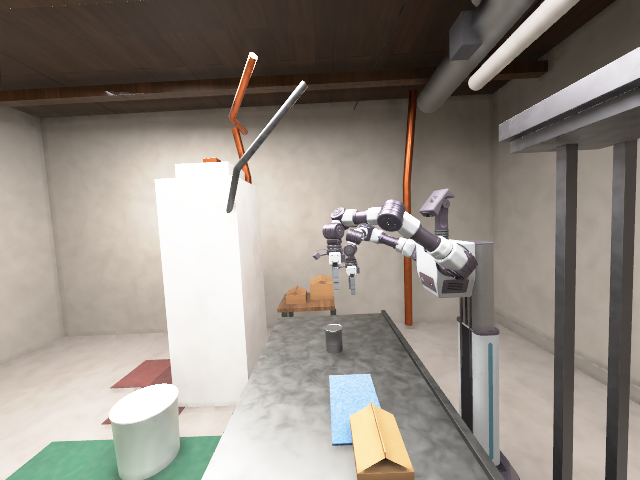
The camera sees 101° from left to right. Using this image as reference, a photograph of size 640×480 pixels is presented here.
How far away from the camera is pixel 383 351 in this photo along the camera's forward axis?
3.974 feet

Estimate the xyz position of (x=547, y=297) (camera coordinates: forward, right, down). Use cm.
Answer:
(277.4, 239.7, 60.6)

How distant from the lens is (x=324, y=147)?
11.674ft

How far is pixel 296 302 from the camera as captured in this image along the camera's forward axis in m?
2.613

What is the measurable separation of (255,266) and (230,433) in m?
1.806

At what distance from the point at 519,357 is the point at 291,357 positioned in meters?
2.683

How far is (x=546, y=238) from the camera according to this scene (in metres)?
2.752

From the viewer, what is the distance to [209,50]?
2374 mm

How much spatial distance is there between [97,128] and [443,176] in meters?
4.740

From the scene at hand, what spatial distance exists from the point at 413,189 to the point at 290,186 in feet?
5.499

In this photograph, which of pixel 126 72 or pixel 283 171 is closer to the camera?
pixel 126 72

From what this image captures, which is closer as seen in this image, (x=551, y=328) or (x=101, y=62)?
(x=101, y=62)

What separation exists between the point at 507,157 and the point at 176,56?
12.500ft

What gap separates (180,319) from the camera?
2.102 meters

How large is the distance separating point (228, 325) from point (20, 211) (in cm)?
340.6

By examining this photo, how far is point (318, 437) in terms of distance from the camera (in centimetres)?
74.3

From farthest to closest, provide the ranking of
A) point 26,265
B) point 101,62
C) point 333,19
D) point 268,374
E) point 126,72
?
point 26,265, point 126,72, point 101,62, point 333,19, point 268,374

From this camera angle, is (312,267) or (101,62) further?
(312,267)

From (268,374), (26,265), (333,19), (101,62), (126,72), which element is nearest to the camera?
(268,374)

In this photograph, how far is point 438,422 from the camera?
777 millimetres

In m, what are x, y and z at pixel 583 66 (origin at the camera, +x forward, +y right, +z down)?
(2.290, 2.292, -1.509)

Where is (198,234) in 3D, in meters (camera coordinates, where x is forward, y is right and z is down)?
(2.056, -0.949, -0.043)

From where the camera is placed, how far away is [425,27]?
2.215 meters
